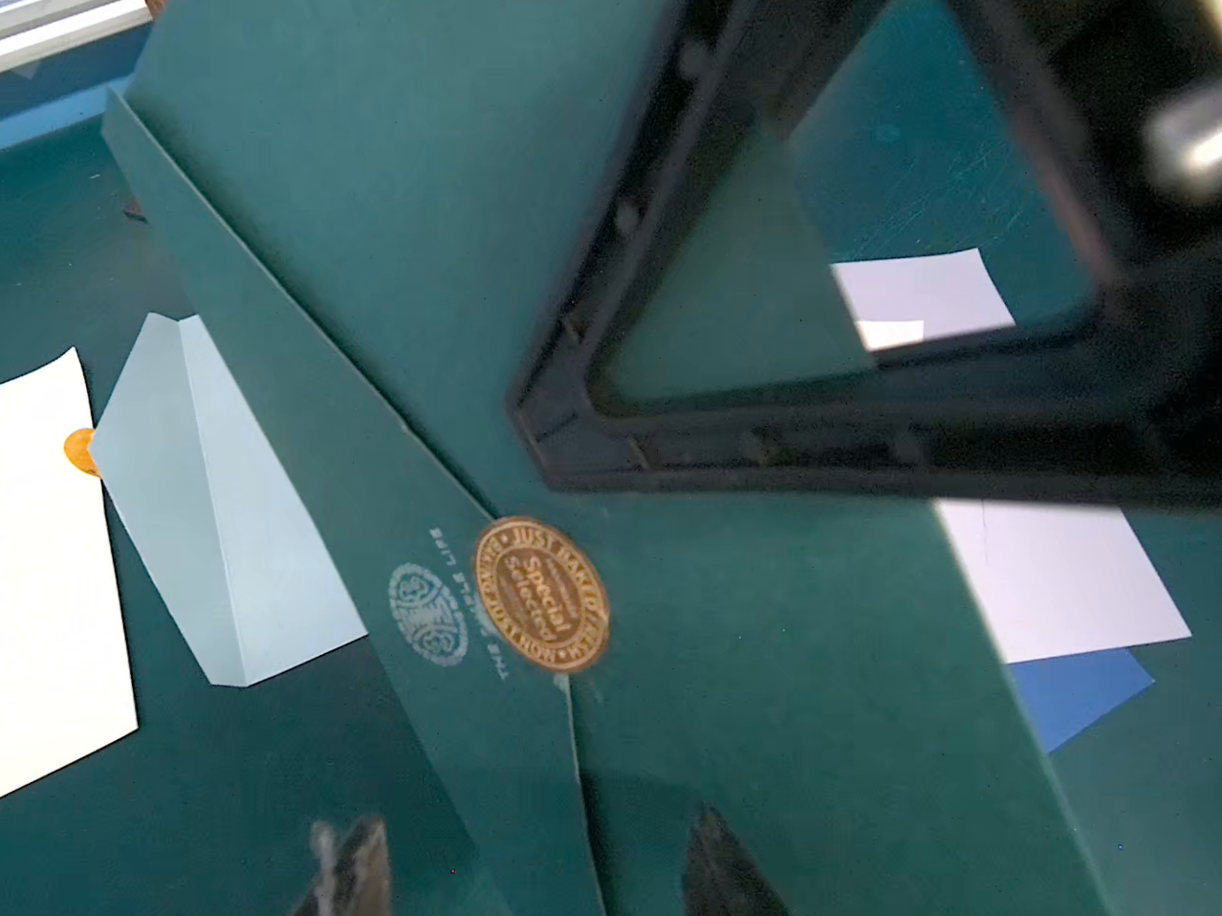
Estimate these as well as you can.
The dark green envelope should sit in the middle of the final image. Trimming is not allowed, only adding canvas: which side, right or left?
left
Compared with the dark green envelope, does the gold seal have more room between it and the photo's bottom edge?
no
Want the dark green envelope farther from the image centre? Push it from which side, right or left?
right
